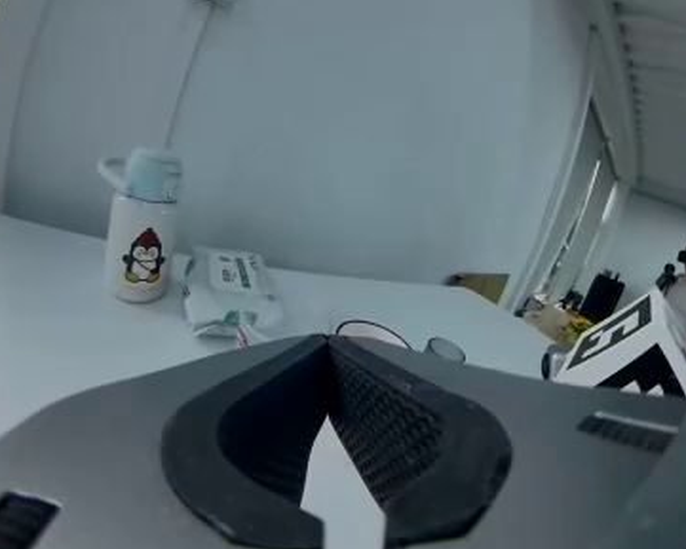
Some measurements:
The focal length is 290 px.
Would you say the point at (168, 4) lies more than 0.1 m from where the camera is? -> yes
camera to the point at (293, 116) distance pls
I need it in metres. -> 0.523
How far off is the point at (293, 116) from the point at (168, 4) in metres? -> 0.327
